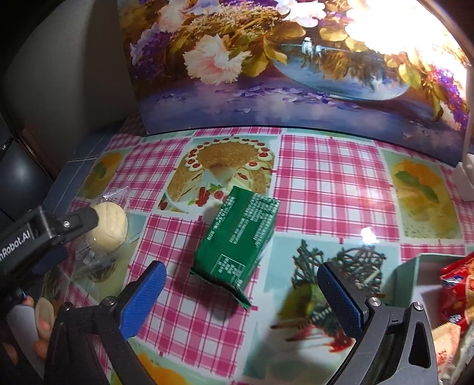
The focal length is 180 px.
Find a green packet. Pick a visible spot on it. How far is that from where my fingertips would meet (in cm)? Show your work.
Where the fingertips would meet: pixel (241, 258), depth ≈ 12.9 cm
Green packet: pixel (237, 240), depth ≈ 12.0 cm
Forward = object depth - fingertip depth = 12.0 - 12.9 = -0.9 cm
Right of the fingertips ≈ -0.3 cm
Down from the fingertips ≈ -1.5 cm
Straight-line distance = sqrt(forward^2 + right^2 + down^2) = sqrt((-0.9)^2 + (-0.3)^2 + (-1.5)^2) = 1.8 cm
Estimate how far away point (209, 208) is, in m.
0.17
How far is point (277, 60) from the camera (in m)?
0.15
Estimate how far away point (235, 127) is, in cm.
23.0
